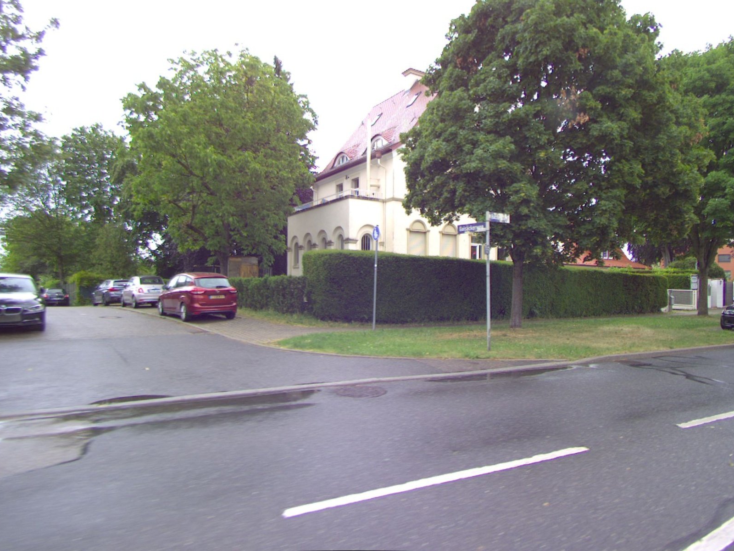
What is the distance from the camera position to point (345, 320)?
15.5 m

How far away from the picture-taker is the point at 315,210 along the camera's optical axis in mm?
27797

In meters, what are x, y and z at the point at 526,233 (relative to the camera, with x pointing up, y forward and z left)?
(1.00, 11.30, -3.96)

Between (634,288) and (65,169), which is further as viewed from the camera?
(65,169)

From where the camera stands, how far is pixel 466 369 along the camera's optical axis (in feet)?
27.3

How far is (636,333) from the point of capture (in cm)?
1307

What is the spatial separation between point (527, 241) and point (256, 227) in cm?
1414

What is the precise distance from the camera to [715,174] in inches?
714

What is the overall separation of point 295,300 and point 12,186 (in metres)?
8.55

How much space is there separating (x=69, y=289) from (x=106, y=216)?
8780 mm

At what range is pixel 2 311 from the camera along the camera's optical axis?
1098 centimetres

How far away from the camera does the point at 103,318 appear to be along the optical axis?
51.4 ft

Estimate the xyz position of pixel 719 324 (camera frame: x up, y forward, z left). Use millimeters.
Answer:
(-1513, 14713, -11288)

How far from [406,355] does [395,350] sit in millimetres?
321

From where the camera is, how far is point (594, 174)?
1119 centimetres

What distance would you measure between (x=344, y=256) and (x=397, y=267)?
1.98m

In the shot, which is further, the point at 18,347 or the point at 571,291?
the point at 571,291

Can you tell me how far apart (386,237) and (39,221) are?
33134 millimetres

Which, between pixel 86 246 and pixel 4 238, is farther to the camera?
pixel 86 246

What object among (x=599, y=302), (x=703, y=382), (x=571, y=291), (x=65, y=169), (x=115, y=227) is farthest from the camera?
(x=65, y=169)

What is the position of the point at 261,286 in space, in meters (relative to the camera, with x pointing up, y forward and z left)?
(-0.41, 17.42, 4.11)

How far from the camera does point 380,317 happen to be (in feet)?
52.0

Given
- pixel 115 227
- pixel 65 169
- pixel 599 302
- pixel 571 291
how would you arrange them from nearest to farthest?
pixel 571 291
pixel 599 302
pixel 115 227
pixel 65 169
